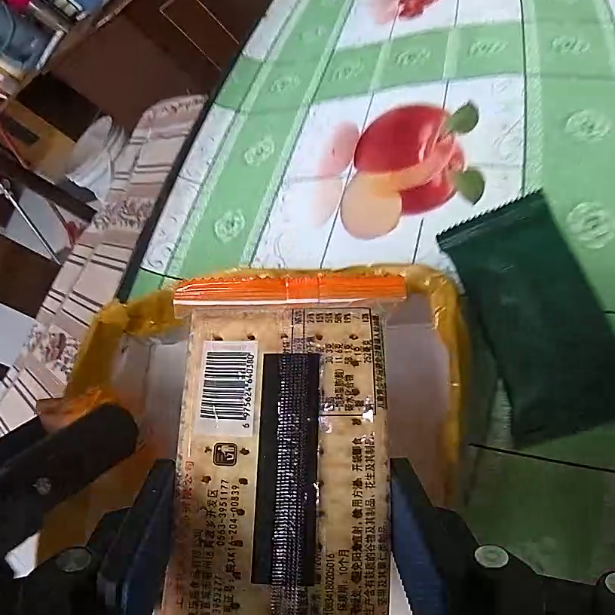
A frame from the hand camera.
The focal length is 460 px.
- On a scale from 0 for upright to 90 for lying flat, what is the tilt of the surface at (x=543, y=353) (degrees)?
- 85 deg
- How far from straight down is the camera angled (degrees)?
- 39 deg
